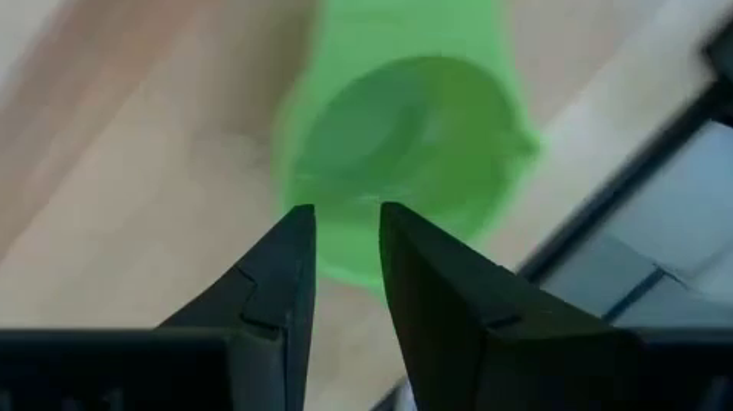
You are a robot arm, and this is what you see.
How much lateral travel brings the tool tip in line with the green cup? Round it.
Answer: 2 cm right
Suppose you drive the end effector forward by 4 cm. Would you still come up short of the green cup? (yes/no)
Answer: no
